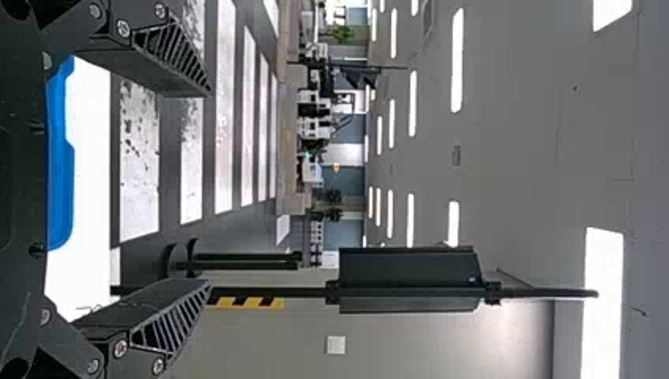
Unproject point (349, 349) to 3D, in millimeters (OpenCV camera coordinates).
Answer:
(103, 1139, 2396)

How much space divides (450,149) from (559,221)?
242.8 centimetres

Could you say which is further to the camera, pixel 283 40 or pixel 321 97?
pixel 321 97

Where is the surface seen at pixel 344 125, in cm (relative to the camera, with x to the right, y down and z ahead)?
(34.7, -220.5, 1203.5)

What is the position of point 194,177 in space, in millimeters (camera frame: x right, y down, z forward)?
(-1148, -86, 2794)

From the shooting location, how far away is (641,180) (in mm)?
1727

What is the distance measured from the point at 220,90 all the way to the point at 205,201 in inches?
44.22

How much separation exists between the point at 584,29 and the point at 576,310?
1806 mm

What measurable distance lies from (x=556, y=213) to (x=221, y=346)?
2540mm

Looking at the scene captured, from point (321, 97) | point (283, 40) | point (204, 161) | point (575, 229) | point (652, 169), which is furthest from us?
point (321, 97)

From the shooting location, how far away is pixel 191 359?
93.58 inches

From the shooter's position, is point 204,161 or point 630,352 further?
point 204,161

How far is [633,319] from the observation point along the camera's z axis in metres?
1.754

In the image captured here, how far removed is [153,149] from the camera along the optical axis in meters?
2.138

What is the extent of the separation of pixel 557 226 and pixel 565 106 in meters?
0.835

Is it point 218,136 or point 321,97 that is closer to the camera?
point 218,136

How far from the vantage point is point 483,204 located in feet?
11.869

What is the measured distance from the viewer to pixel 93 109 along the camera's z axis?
53.5cm

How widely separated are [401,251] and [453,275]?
0.277 meters

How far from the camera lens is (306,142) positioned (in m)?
10.572

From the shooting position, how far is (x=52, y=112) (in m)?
0.378

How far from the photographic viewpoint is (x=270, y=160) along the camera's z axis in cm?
609.1

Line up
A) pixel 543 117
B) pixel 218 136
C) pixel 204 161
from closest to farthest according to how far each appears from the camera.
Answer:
1. pixel 543 117
2. pixel 204 161
3. pixel 218 136
